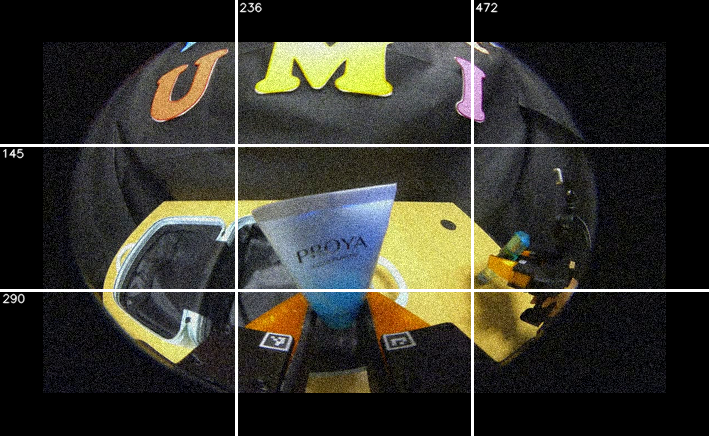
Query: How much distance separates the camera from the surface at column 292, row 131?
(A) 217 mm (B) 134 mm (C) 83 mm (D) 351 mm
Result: D
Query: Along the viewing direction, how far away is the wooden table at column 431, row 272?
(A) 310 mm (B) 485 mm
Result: A
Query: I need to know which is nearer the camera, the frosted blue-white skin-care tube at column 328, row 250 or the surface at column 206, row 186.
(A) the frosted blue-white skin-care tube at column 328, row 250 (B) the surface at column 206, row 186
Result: A
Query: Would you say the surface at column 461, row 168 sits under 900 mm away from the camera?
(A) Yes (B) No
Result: A
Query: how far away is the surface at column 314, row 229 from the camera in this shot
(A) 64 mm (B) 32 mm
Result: A
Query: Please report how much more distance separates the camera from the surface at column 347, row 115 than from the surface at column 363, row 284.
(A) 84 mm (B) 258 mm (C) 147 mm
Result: B
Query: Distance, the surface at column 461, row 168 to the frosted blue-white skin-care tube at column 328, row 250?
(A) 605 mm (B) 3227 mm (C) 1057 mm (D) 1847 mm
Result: A
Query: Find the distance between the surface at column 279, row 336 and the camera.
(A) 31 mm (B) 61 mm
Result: B
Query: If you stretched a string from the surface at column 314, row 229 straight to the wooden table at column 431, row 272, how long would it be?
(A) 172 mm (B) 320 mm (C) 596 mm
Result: B
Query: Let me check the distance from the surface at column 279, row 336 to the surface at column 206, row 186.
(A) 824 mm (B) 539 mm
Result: B
